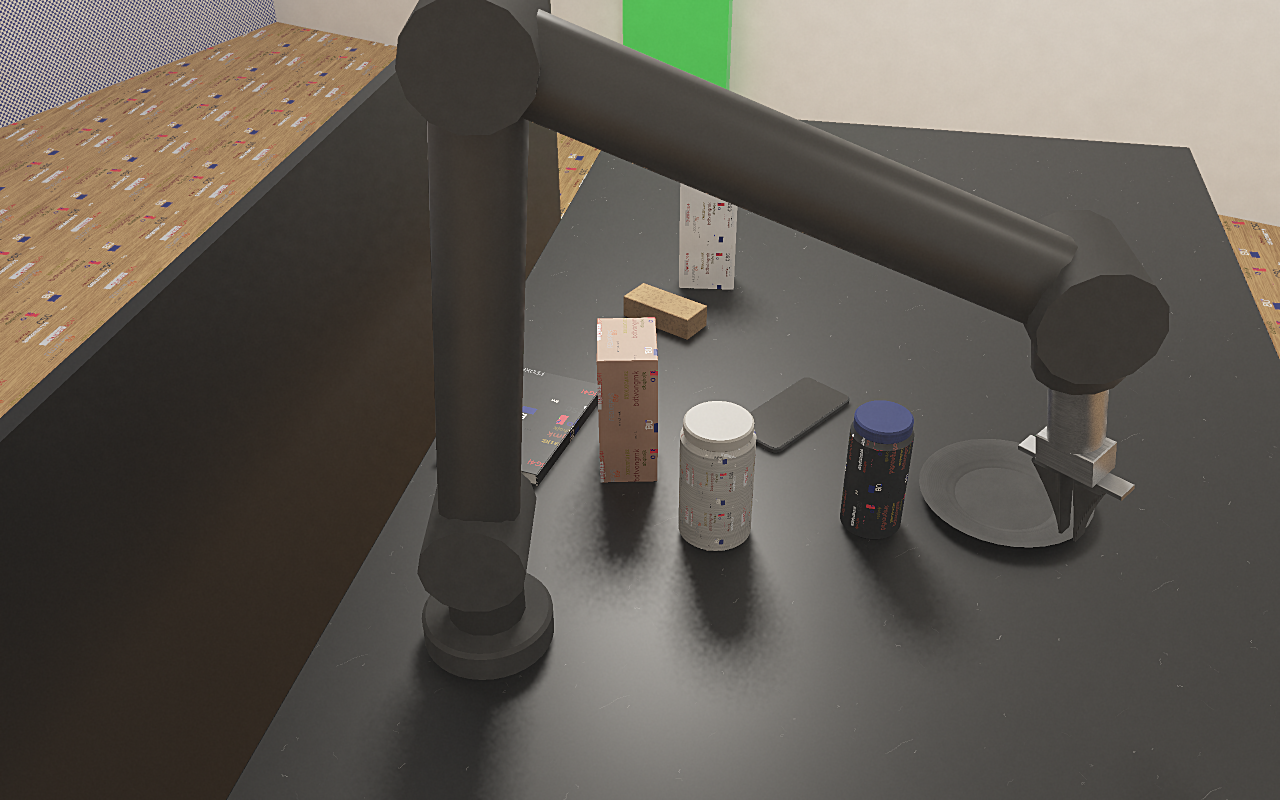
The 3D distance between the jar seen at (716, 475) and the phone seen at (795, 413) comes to 0.29 meters.
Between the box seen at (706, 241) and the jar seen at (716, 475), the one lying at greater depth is the box.
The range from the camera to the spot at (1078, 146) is 2.15 meters.
